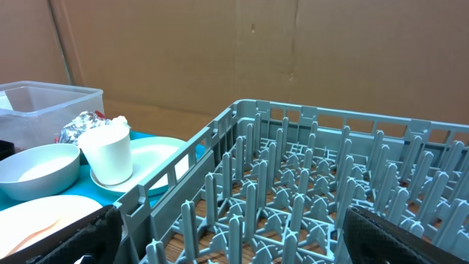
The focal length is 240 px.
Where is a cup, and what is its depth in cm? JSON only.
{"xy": [103, 141], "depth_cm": 36.7}
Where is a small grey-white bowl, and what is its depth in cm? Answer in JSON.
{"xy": [57, 173], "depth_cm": 36.4}
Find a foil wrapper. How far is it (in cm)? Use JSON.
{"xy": [89, 120], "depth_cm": 46.8}
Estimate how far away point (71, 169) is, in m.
0.388
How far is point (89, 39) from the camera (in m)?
0.830
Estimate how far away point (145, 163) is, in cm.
46.4
